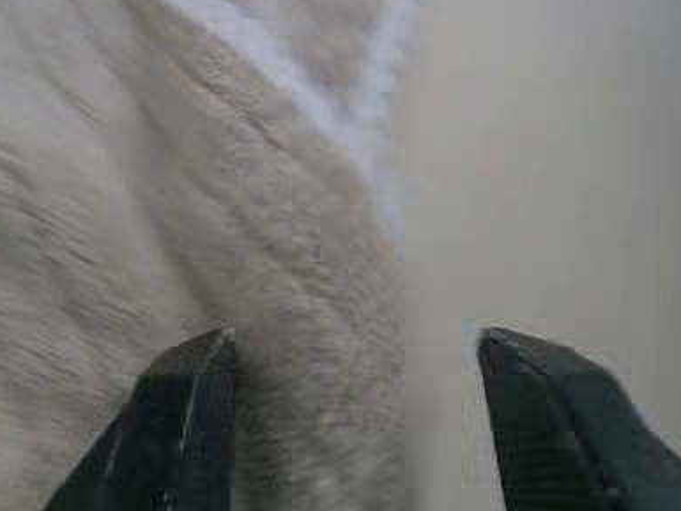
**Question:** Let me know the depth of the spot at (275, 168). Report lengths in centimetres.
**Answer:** 11.0 cm.

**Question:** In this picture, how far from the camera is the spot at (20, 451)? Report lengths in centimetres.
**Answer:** 8.6 cm.

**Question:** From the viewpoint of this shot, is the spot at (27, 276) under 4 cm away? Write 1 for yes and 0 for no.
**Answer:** 0

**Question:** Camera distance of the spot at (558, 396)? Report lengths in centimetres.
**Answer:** 7.9 cm.

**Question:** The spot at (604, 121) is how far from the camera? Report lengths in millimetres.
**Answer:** 162 mm.

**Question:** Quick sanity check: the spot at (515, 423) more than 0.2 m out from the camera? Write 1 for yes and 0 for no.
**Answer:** 0

